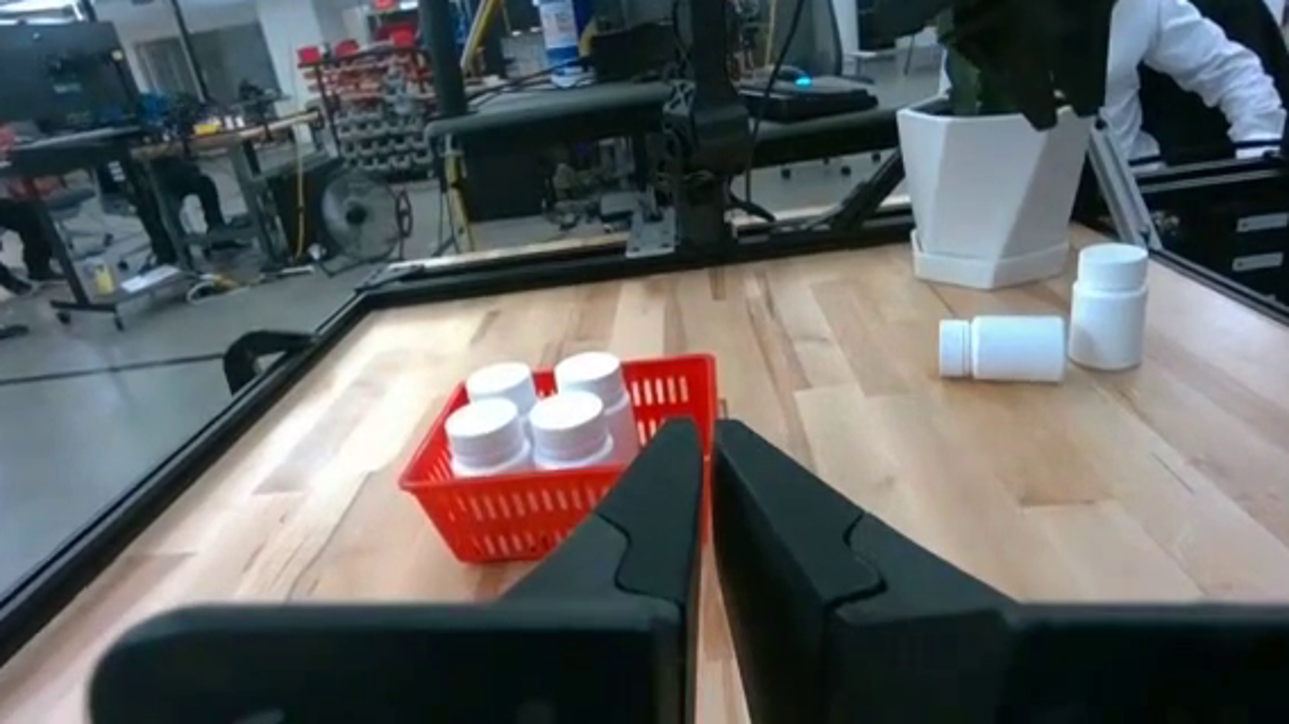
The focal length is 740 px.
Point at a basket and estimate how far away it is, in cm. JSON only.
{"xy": [566, 477], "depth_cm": 32.4}
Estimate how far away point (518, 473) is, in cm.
32.5
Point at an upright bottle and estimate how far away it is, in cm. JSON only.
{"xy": [1108, 302], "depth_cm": 43.3}
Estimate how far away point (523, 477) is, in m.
0.324
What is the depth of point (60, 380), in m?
2.717
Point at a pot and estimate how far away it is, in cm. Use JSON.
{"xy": [995, 189], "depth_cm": 55.0}
